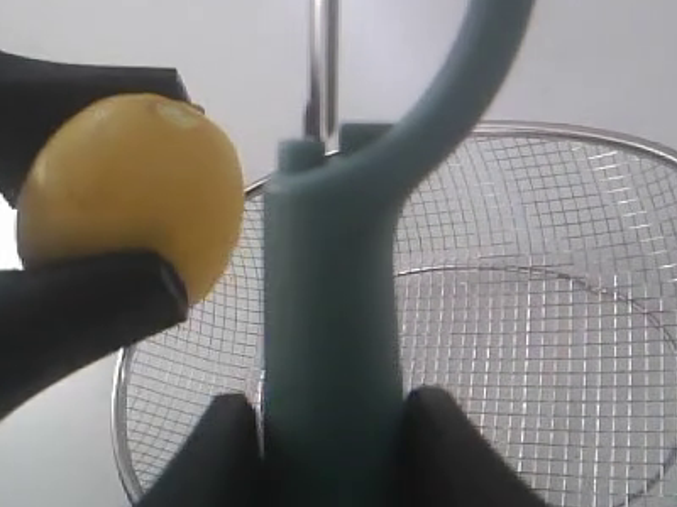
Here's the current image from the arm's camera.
point (357, 436) depth estimate ... 10.5 centimeters
point (39, 438) camera range ... 50.4 centimeters
depth margin point (83, 0) over point (361, 117) ... 23.0 centimeters
point (244, 321) distance from viewpoint ... 47.2 centimeters
depth of point (395, 506) ... 10.6 centimeters
